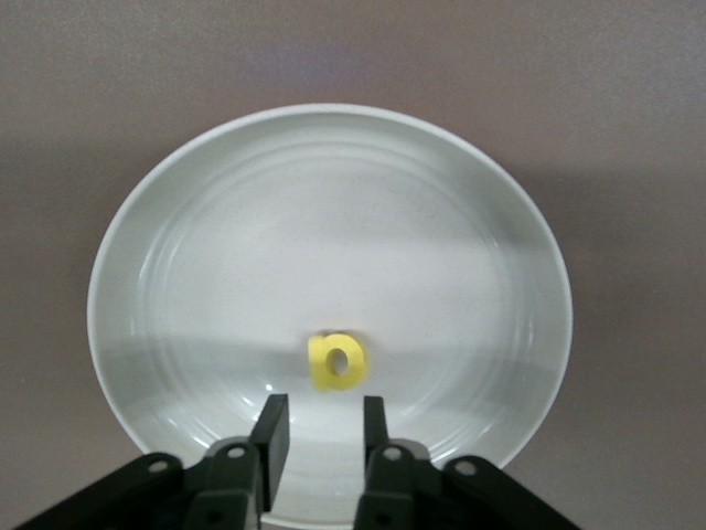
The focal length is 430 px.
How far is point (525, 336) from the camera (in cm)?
18.6
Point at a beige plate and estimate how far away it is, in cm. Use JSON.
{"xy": [331, 145], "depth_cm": 16.1}
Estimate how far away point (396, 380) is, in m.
0.205
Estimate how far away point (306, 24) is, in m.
0.157
